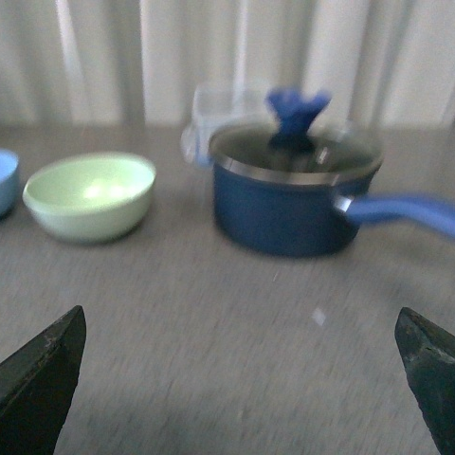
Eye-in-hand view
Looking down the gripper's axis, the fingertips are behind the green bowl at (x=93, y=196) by 33.6 centimetres.
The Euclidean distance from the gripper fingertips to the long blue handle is 22.5 centimetres.
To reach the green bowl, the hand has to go left.
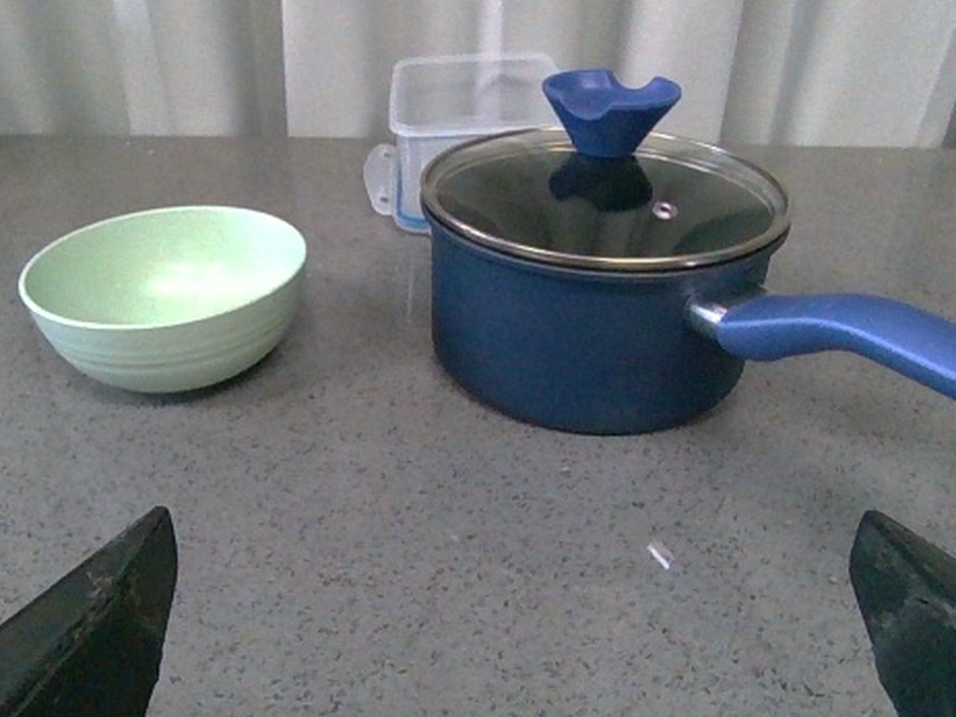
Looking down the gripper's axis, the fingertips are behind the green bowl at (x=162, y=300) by 32.7 centimetres.
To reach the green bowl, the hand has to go left.
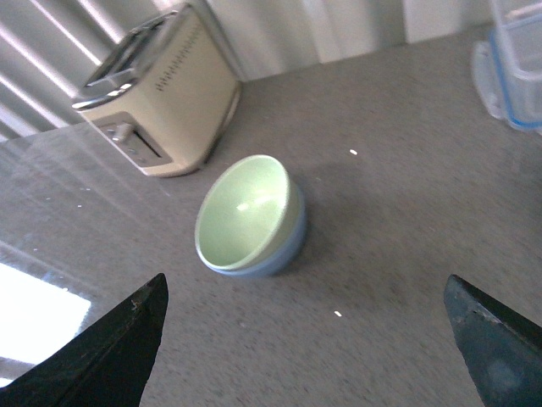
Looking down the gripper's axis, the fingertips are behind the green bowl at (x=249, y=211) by 29.6 centimetres.
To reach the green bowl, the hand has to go left.
